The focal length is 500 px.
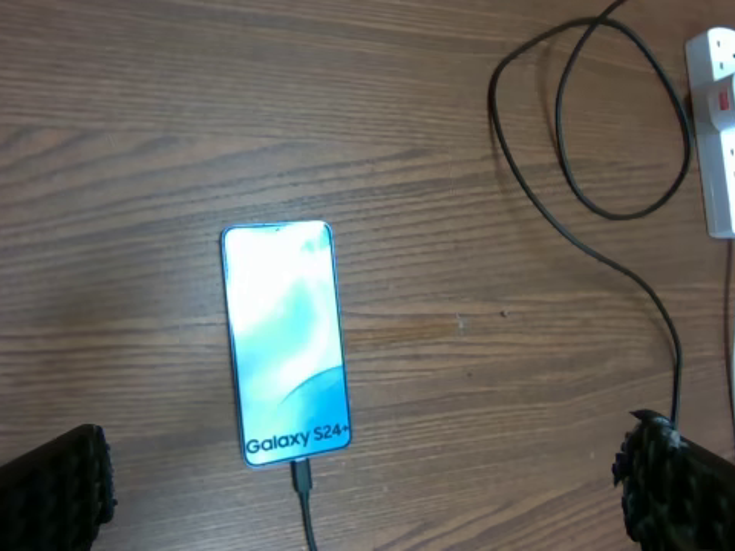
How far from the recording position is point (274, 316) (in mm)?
332

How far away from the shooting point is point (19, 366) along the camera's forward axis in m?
0.281

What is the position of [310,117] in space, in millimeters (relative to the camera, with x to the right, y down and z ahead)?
(-42, -115, 360)

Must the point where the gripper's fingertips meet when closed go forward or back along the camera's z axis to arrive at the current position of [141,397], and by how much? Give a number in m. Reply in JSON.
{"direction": "forward", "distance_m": 0.210}

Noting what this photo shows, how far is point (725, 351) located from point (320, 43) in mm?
488

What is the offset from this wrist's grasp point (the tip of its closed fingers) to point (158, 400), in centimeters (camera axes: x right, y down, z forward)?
(-12.8, 4.5, 21.3)

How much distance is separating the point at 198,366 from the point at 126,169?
5.29 inches

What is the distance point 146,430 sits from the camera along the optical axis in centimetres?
30.5

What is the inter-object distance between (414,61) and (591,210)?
20.7 centimetres

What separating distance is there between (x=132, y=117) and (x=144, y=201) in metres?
0.055

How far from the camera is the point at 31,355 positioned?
0.284 meters

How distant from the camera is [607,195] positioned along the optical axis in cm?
46.3

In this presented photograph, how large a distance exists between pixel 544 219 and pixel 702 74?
0.247m

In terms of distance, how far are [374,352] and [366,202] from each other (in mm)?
111

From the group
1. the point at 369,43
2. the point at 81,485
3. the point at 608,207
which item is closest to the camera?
the point at 81,485

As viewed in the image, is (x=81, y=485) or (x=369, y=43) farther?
(x=369, y=43)

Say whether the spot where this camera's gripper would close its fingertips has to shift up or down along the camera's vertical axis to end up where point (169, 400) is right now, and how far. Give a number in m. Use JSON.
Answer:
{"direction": "down", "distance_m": 0.045}

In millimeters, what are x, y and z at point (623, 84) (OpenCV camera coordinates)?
(245, -183, 481)

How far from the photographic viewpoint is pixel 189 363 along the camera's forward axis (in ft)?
1.039

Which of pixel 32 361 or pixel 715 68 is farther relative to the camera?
pixel 715 68

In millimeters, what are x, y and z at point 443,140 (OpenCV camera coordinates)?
(60, -108, 401)

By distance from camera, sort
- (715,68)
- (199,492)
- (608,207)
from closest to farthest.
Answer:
1. (199,492)
2. (608,207)
3. (715,68)

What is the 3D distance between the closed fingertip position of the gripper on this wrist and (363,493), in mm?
287

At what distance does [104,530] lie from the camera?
293mm

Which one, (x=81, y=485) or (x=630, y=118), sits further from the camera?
(x=630, y=118)

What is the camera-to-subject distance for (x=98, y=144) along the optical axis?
0.306m

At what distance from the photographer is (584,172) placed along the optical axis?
45.5 cm
